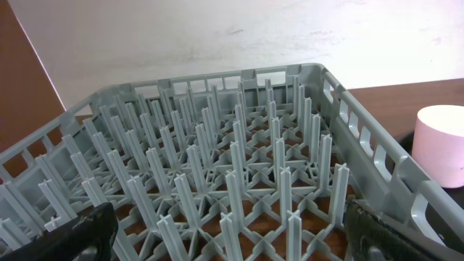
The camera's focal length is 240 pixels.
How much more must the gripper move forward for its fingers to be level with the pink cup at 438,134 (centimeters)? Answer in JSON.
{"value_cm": 16.3}
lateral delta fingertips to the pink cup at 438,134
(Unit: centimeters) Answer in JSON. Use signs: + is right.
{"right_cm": 23.3}
